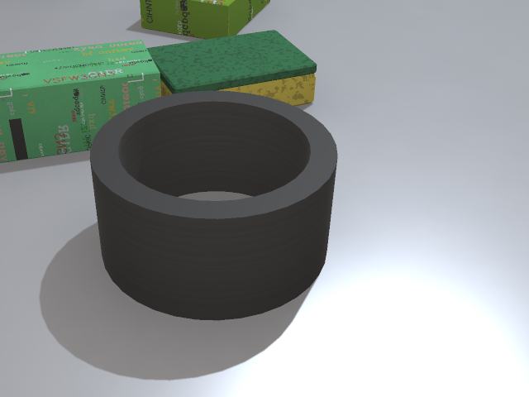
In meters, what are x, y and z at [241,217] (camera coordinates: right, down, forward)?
(-0.008, 0.007, 0.243)

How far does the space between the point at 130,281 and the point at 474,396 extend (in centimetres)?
13.2

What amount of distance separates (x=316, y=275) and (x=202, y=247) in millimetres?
60

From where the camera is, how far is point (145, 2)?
0.490 meters

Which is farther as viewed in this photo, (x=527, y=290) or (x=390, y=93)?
(x=390, y=93)

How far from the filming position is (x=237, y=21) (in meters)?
0.495

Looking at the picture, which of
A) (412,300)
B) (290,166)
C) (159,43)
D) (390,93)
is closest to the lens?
(412,300)

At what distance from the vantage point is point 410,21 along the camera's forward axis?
20.97 inches

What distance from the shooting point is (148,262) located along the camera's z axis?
259 millimetres

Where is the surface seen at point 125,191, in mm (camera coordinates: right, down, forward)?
(-50, -3, 253)

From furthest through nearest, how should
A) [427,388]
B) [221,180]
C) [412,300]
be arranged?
[221,180] → [412,300] → [427,388]

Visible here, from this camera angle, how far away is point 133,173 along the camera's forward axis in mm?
303

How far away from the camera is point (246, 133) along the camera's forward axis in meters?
0.319

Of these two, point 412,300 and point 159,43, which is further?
point 159,43

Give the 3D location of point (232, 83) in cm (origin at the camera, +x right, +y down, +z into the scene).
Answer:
(-1.7, -6.2, 38.5)

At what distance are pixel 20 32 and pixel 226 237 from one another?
0.315m

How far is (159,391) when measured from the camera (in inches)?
9.46

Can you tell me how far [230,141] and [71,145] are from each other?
9.0 centimetres

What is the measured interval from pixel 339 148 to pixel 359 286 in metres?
0.109

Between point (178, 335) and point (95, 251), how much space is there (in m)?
0.061

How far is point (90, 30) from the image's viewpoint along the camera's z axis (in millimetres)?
497

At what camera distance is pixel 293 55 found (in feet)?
1.348
